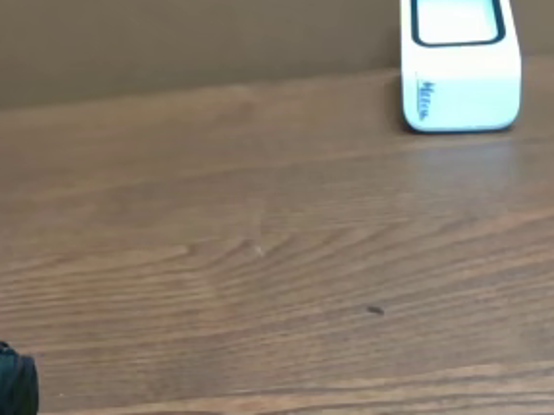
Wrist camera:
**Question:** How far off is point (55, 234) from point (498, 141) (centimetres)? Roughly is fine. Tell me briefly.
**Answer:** The straight-line distance between point (498, 141) and point (55, 234) is 33 centimetres.

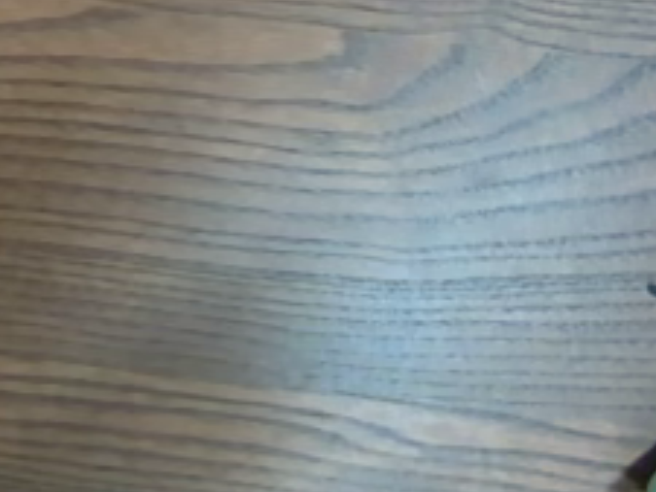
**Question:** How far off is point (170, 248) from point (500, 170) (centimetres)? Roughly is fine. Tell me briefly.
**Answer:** The straight-line distance between point (500, 170) and point (170, 248) is 11 centimetres.

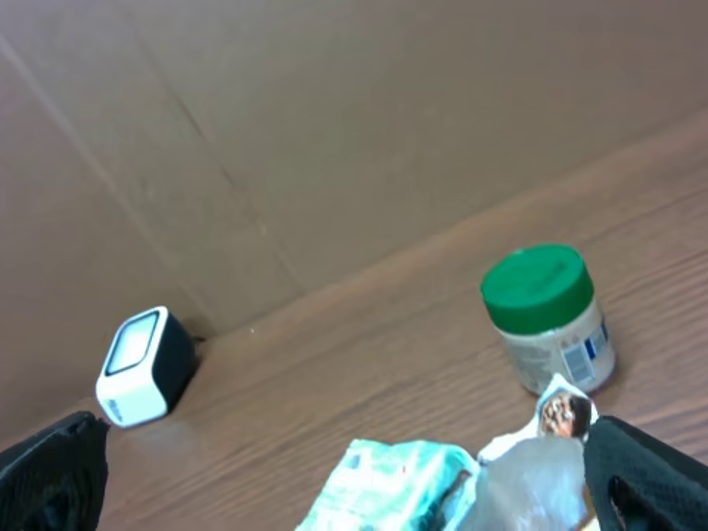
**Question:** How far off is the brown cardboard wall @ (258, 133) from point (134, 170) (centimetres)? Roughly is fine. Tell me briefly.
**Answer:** The straight-line distance between point (134, 170) and the brown cardboard wall @ (258, 133) is 17 centimetres.

